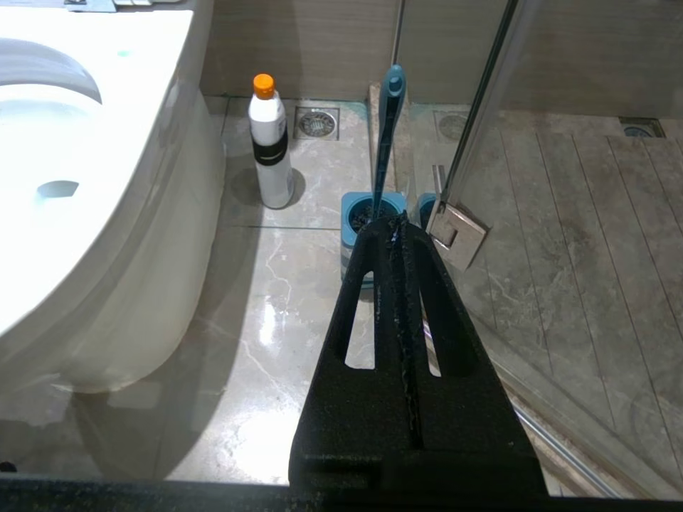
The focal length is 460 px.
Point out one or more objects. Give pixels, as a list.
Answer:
- toilet brush [385, 134]

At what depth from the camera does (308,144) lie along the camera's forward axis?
0.927m

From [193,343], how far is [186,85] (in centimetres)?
39.5

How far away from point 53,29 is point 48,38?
0.047 feet

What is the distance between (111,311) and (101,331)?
0.028m

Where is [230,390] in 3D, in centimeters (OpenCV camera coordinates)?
(-16.7, 20.3, 69.0)

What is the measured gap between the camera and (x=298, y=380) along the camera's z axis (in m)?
0.704

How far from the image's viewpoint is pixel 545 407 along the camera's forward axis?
0.653 meters

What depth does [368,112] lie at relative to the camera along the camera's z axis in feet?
3.164

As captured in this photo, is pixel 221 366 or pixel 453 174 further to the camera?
pixel 221 366

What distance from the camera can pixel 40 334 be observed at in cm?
36.6

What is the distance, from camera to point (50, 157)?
2.049 feet

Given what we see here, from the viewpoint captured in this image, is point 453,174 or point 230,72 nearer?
point 453,174

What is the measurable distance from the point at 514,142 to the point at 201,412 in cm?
56.2

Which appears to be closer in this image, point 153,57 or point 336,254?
point 153,57

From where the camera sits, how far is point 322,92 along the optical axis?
96.5 cm

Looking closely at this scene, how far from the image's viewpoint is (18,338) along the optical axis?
348 mm

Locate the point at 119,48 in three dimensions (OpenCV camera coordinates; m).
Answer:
(-0.239, -0.224, 0.490)
